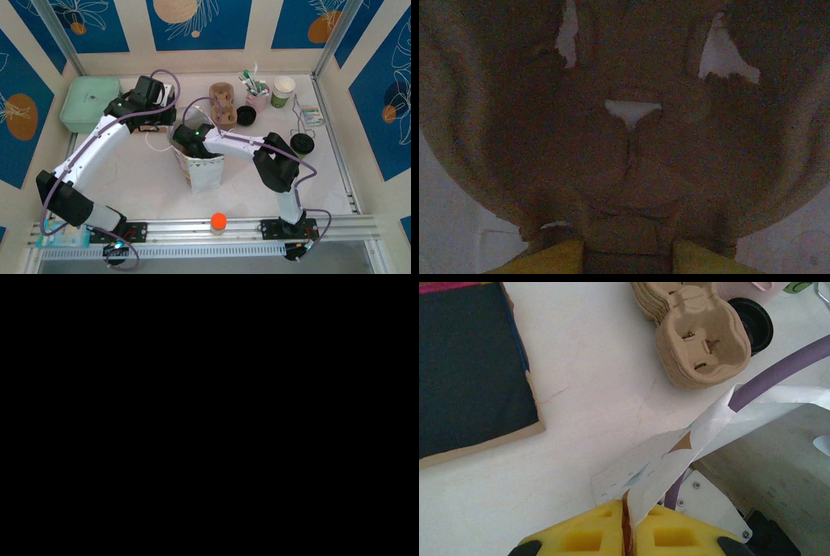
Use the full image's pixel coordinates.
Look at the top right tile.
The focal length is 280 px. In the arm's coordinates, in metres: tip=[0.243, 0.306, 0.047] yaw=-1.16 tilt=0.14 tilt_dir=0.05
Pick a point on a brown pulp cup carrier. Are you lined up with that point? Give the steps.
Brown pulp cup carrier: at (625, 124)
Going straight down, the gripper lands at: (627, 253)
Gap right in the image ≈ 0.000 m
Gap up in the image ≈ 0.037 m
Image right, in the arm's axes = (cos(yaw), sin(yaw)) = (cos(-1.16), sin(-1.16)) = (0.399, -0.917)
Image up, in the arm's axes = (-sin(yaw), cos(yaw)) = (0.917, 0.399)
Move = gap right × image right + gap up × image up = 0.000 × (0.399, -0.917) + 0.037 × (0.917, 0.399) = (0.034, 0.015) m
Goal = tip + move = (0.243, 0.306) + (0.034, 0.015) = (0.277, 0.321) m
Length of the move = √(0.034² + 0.015²) = 0.037 m
Lined up (within 0.02 m)? 0.037 ≥ 0.02, so no
